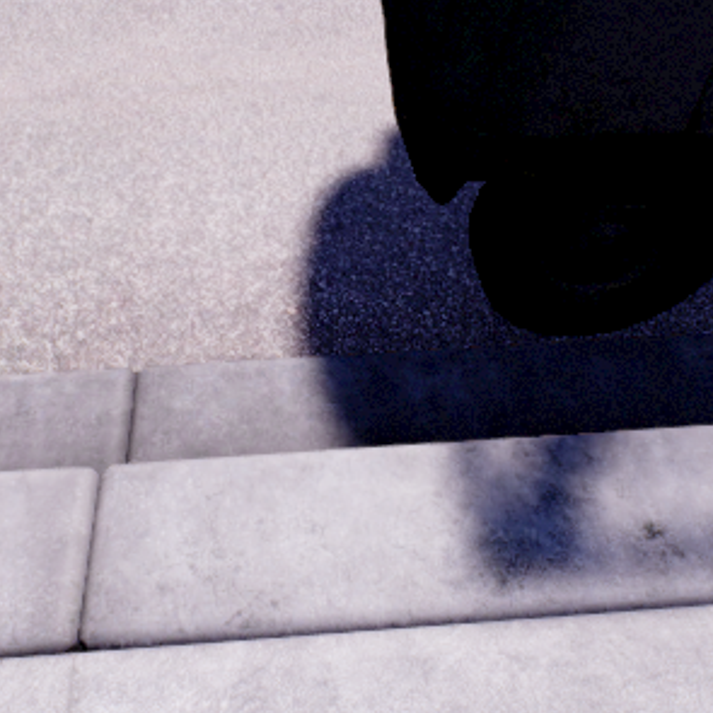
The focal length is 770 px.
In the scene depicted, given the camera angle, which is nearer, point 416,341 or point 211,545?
point 211,545

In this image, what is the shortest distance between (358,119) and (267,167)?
1.40 feet

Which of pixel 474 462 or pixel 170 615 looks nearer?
pixel 170 615

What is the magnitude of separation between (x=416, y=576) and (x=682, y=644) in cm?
44

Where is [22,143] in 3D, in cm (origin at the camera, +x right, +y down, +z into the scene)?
(-117, -75, 255)

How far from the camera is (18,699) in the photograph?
1.29 meters

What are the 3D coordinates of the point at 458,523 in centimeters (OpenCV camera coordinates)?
(18, 29, 149)

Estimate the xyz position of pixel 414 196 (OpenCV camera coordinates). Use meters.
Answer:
(0.18, -0.53, 2.46)

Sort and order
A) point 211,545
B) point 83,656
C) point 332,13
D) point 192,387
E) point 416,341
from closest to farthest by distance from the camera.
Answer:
point 83,656 → point 211,545 → point 192,387 → point 416,341 → point 332,13

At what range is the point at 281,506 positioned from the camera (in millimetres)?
1484

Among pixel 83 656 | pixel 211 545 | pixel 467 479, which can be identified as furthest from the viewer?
pixel 467 479

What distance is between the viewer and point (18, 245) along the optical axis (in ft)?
7.40

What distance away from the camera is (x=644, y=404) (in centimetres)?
193

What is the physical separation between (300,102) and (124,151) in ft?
2.22

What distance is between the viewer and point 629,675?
4.51ft

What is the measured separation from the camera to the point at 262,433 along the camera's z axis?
1.83 meters

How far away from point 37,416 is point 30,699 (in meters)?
0.70

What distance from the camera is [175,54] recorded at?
2.94m

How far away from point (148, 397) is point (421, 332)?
2.43 ft

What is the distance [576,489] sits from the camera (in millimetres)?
1539

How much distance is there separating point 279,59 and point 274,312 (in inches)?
52.5

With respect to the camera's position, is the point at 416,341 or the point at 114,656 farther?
the point at 416,341

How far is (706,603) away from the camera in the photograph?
4.75 ft
